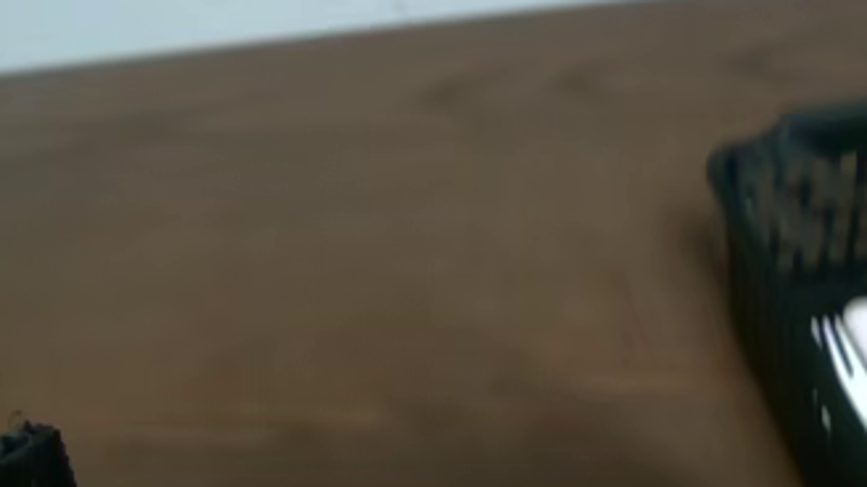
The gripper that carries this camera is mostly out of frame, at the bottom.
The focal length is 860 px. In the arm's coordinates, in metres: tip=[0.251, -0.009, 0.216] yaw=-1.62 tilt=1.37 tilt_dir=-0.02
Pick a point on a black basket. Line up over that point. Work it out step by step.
Black basket: pixel (802, 258)
Where the gripper would land: below the picture
Error right in the picture: about 0.132 m
Error up in the picture: about 0.228 m
Picture right, in the arm's axes = (cos(yaw), sin(yaw)) = (cos(-1.62), sin(-1.62)) = (-0.049, -0.999)
Picture up, in the arm's axes = (-sin(yaw), cos(yaw)) = (0.999, -0.049)
Move = error right * picture right + error up * picture up = 0.132 * (-0.049, -0.999) + 0.228 * (0.999, -0.049) = (0.221, -0.143) m
Goal = tip + move = (0.251, -0.009) + (0.221, -0.143) = (0.472, -0.152) m
Length of the move = sqrt(0.221^2 + (-0.143)^2) = 0.263 m
Lined up already (within 0.02 m)? 0.263 >= 0.02, so no
